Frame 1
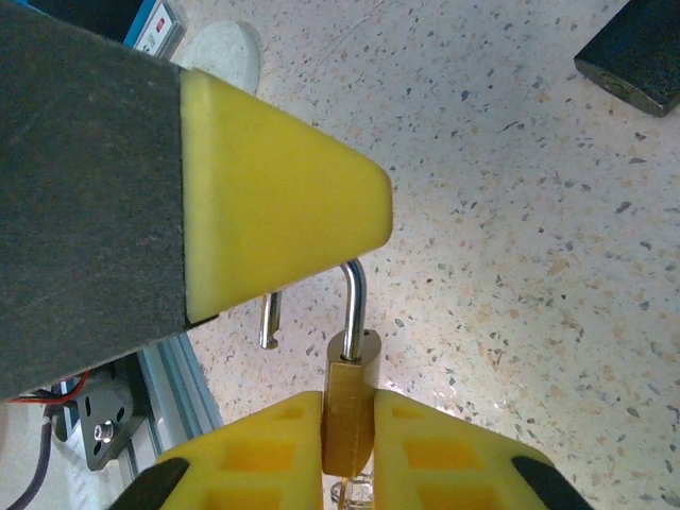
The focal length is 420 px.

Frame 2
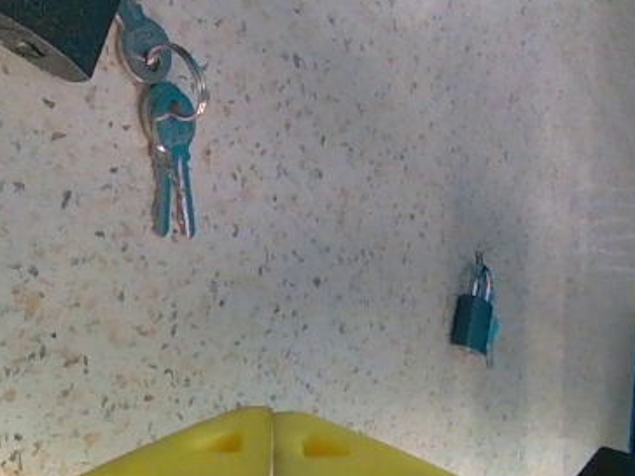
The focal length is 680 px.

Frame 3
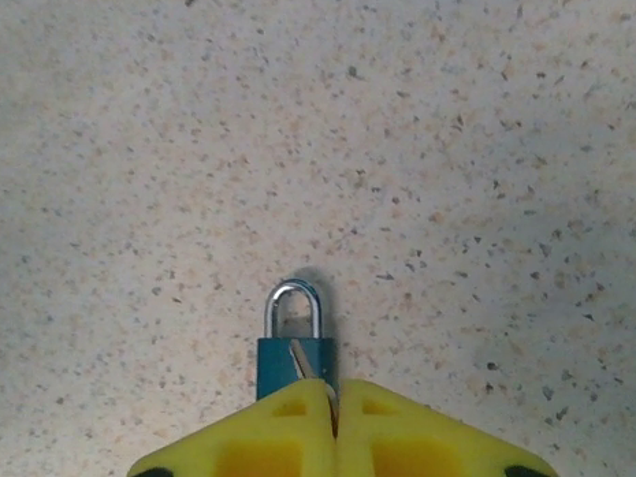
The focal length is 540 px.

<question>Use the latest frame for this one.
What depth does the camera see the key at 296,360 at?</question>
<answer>Around 15.3 cm.</answer>
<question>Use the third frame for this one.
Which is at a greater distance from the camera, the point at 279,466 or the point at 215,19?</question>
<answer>The point at 215,19 is further.</answer>
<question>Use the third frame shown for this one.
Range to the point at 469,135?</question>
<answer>Looks like 14.9 cm.</answer>
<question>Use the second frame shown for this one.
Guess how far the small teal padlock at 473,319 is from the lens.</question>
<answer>Depth: 32.7 cm.</answer>
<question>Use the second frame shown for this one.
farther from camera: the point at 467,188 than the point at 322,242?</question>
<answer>yes</answer>
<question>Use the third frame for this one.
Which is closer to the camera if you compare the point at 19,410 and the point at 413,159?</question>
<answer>The point at 413,159 is closer.</answer>
